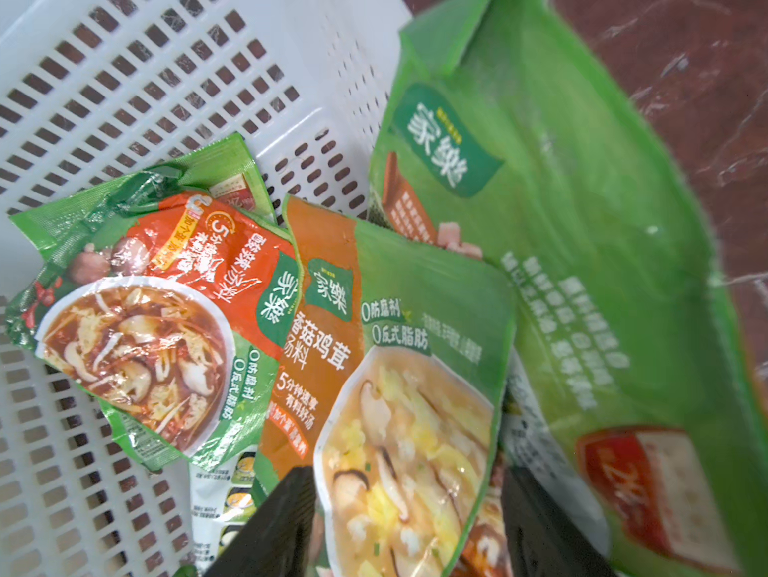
**Question:** Relative to my fingertips, how far to the side is the white basket at (92, 103)? A rough figure will do.
**Answer:** left 149 millimetres

**Question:** in gripper frame, up/down to the white basket at (92, 103)? A rough figure will do.
**Answer:** up 92 millimetres

**Question:** How far ahead of the fingertips is the white basket at (92, 103), measured along the gripper's pointing direction? A rough figure will do.
**Answer:** around 114 millimetres

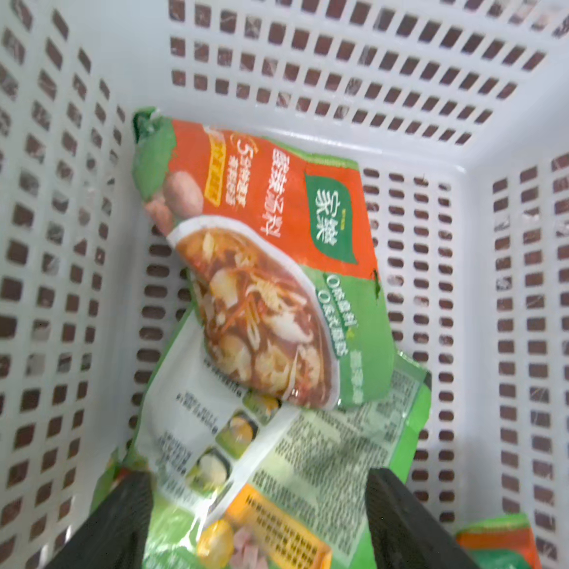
**Question:** Relative to my fingertips, how far to the side is the face-down packet at (246, 461)? A rough figure will do.
**Answer:** left 5 millimetres

**Question:** in gripper frame, up/down to the orange-and-green packet at (261, 267)? A rough figure will do.
**Answer:** up 32 millimetres

**Question:** How far ahead of the fingertips is the face-down packet at (246, 461), measured along the gripper's pointing direction? A rough figure will do.
**Answer:** around 34 millimetres

